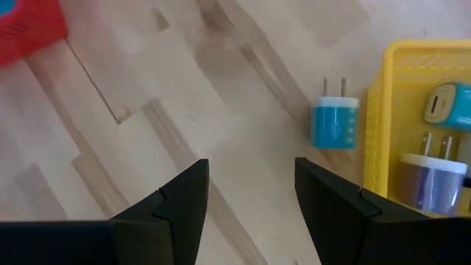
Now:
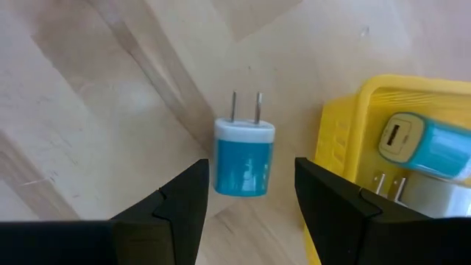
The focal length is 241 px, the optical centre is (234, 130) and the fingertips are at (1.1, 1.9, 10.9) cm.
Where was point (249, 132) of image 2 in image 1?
[339, 100]
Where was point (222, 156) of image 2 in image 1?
[319, 119]
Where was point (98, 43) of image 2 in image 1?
[231, 57]
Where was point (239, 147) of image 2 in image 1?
[332, 111]
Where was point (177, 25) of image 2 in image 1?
[281, 41]
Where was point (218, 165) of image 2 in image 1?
[316, 125]
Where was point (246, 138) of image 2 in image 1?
[337, 104]
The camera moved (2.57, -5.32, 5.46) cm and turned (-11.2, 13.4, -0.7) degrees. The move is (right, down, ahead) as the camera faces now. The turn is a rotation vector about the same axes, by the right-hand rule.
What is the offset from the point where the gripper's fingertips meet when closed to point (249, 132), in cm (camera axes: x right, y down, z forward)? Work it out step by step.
Same point in image 1: (339, 100)
Lens distortion: small
Corrected for the turn = (339, 100) rotated by (11.2, -13.4, 0.7) degrees = (281, 55)
Disparity in y = 55 − 132 = -77 px
Pixels from centre = 55 − 130 = -75 px
Depth = (focal length × move down − pixels from centre × move ahead) / disparity = (241 × (-5.32) − (-75) × 5.46) / (-77) = (-1282.12 − (-409.5)) / (-77) = -872.62 / (-77) = 11.3 cm
Right of the camera = (x − centre x) × depth / focal length = (249 − 234) × 11.3 / 241 = 0.7 cm
Down from the camera = (y − centre y) × depth / focal length = (132 − 130) × 11.3 / 241 = 0.1 cm
Offset = (right, down, depth) − fingertips = (0.7, 0.1, 11.3) − (1.1, 1.9, 10.9) = (-0.4, -1.8, 0.4) cm
Between the fingers? maybe
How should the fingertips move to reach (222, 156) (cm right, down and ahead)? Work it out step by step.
Same point in image 1: (319, 119)
Lens distortion: small
Corrected for the turn = (319, 119) rotated by (11.2, -13.4, 0.7) degrees = (261, 73)
Disparity in y = 73 − 156 = -83 px
Pixels from centre = 73 − 130 = -57 px
Depth = (focal length × move down − pixels from centre × move ahead) / disparity = (241 × (-5.32) − (-57) × 5.46) / (-83) = (-1282.12 − (-311.22)) / (-83) = -970.9 / (-83) = 11.7 cm
Right of the camera = (x − centre x) × depth / focal length = (222 − 234) × 11.7 / 241 = -0.6 cm
Down from the camera = (y − centre y) × depth / focal length = (156 − 130) × 11.7 / 241 = 1.3 cm
Offset = (right, down, depth) − fingertips = (-0.6, 1.3, 11.7) − (1.1, 1.9, 10.9) = (-1.7, -0.6, 0.8) cm
Between the fingers? maybe
